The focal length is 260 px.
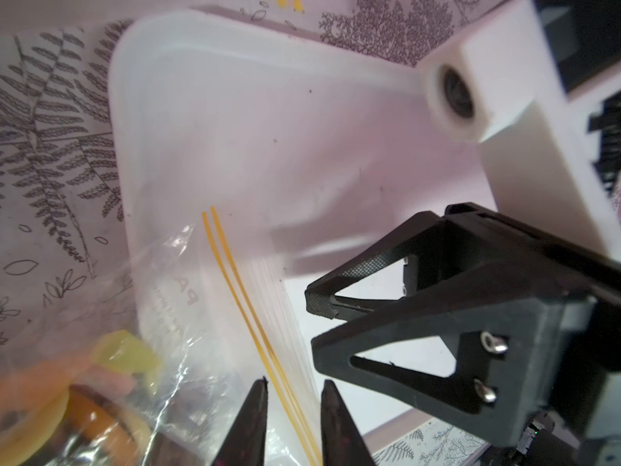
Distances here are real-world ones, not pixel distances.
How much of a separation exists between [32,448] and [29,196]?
87 mm

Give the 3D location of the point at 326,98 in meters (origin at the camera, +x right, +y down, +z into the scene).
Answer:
(0.009, -0.073, 0.155)

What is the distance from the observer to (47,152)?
99 mm

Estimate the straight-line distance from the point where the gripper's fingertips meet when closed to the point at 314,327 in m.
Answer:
0.079

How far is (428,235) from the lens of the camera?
132 millimetres

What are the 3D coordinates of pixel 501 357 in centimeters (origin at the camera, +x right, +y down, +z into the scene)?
(6.4, 4.0, 9.0)

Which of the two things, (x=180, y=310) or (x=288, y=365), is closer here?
(x=180, y=310)

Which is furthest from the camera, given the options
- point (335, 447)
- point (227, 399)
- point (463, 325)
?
point (227, 399)

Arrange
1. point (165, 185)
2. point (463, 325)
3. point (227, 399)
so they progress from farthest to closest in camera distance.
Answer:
point (227, 399) → point (165, 185) → point (463, 325)

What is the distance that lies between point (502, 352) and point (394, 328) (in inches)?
1.37

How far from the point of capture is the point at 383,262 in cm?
13.2

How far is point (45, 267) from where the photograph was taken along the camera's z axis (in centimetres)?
10.3

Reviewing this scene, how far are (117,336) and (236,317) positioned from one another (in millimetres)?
56

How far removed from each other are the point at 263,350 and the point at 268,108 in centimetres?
12.9

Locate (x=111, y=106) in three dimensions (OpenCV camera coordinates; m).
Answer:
(-0.079, -0.047, 0.100)

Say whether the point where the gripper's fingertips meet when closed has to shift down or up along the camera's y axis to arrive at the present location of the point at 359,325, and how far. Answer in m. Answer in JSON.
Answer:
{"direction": "up", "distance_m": 0.018}

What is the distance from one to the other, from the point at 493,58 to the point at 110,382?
184mm

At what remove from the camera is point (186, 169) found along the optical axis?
12.2 centimetres

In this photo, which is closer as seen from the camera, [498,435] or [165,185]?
[498,435]

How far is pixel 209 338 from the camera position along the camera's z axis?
136 millimetres

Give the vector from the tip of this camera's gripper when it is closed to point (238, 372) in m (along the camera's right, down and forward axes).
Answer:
(-0.037, 0.023, 0.054)

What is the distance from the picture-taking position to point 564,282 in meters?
0.081

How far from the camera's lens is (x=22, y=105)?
9.4cm

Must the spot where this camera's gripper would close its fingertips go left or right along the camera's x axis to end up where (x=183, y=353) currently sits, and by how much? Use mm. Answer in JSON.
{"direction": "left", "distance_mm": 62}

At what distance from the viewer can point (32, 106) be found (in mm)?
95

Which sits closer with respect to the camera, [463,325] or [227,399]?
[463,325]

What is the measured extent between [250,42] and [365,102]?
0.076 meters
